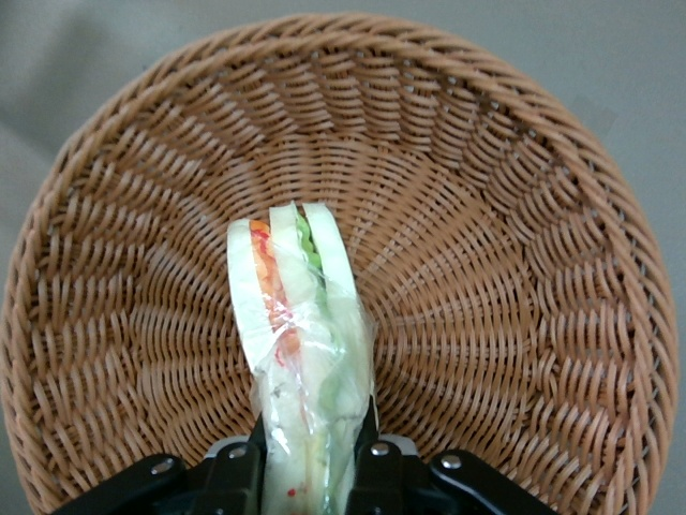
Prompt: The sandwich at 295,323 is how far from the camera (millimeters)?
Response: The camera is 146 mm from the sandwich at 295,323.

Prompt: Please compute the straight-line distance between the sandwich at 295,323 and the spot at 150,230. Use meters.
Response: The distance is about 0.13 m.

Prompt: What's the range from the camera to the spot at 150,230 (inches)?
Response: Close to 9 in.

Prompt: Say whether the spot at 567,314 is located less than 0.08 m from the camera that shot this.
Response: no

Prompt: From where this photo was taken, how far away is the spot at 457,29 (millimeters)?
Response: 231 mm.

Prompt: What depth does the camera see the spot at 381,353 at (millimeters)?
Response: The depth is 220 mm.

